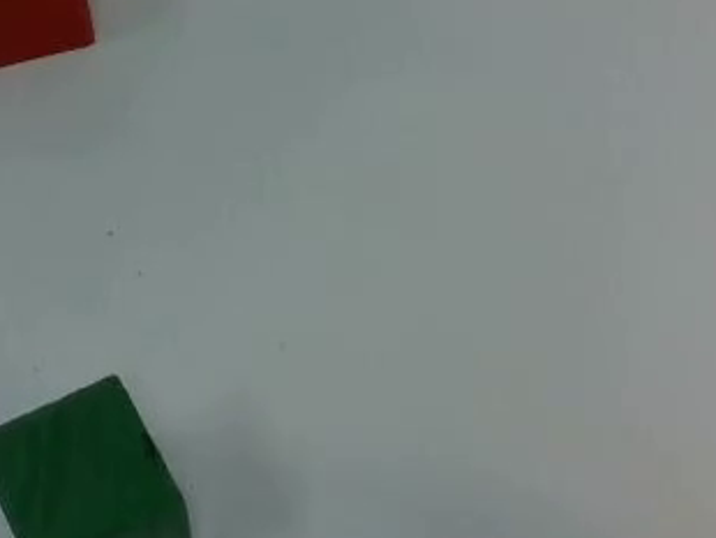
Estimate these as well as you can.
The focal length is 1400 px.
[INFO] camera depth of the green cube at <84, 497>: 0.402 m
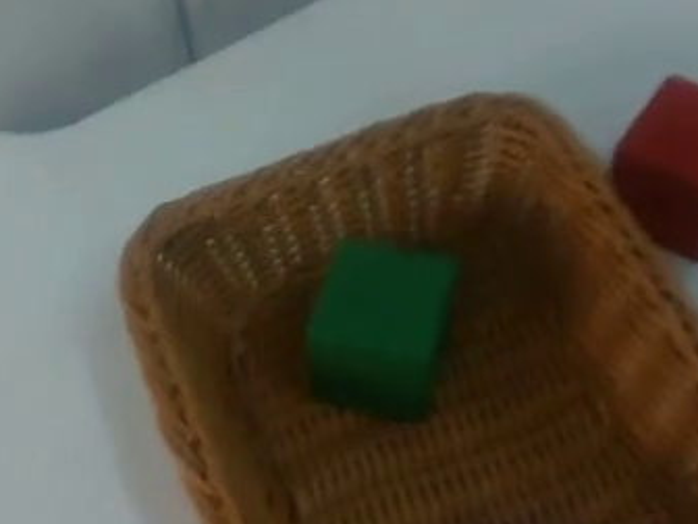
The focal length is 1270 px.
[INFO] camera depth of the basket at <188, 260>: 0.523 m
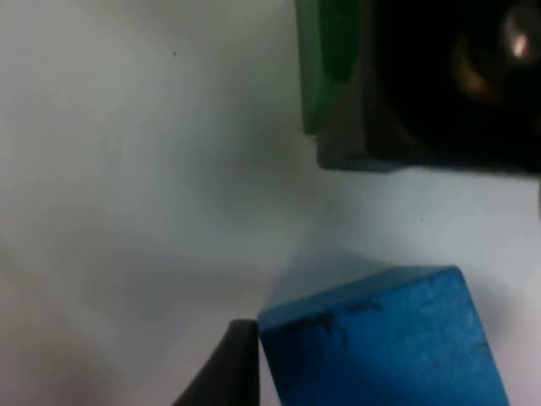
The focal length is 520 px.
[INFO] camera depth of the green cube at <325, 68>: 0.124 m
